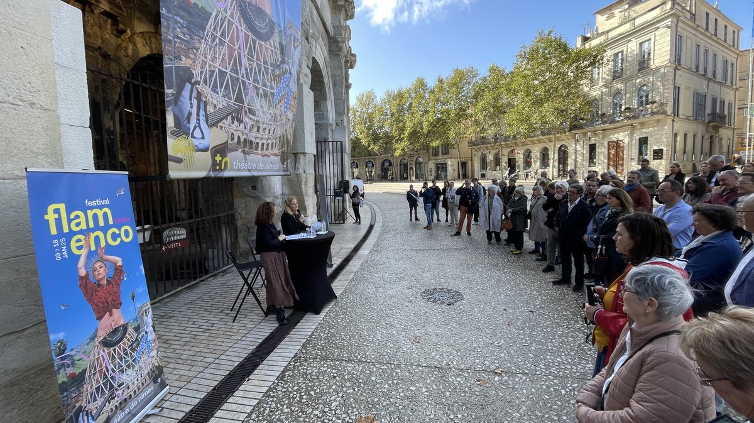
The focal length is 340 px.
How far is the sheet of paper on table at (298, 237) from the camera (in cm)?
459.8
